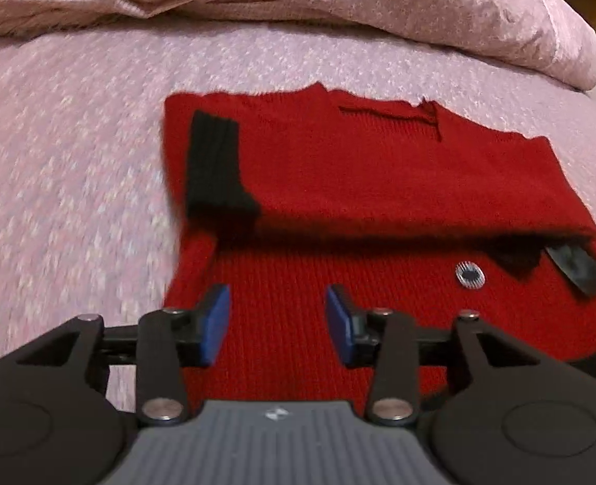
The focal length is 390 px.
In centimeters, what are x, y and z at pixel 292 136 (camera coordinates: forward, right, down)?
(33.2, -0.4, -9.2)

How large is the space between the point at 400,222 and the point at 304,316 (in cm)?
9.3

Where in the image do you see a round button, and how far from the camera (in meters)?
(468, 276), 0.269 meters

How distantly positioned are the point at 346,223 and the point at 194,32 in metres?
0.372

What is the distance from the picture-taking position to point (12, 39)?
1.230 ft

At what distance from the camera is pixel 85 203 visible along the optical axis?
251 millimetres

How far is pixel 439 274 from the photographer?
0.886 feet

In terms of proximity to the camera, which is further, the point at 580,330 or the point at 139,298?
the point at 580,330

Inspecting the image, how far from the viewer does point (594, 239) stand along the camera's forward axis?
32.3 centimetres

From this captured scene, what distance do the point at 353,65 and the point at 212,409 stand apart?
19.62 inches

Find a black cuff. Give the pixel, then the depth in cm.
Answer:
[214,164], 24.9 cm

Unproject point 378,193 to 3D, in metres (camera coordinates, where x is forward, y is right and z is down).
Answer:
(0.279, 0.059, -0.035)

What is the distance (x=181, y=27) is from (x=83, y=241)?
0.369 meters

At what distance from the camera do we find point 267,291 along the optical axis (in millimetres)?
233

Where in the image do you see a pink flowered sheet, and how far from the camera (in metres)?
(19, 167), 0.256 metres

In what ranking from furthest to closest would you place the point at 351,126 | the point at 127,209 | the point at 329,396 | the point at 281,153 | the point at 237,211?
the point at 351,126 > the point at 281,153 > the point at 127,209 > the point at 237,211 > the point at 329,396

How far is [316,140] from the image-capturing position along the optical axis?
338 mm

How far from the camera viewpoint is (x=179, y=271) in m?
0.212

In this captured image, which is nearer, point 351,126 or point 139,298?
point 139,298

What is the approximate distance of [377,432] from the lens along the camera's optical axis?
0.058 m

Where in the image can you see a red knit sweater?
[382,188]
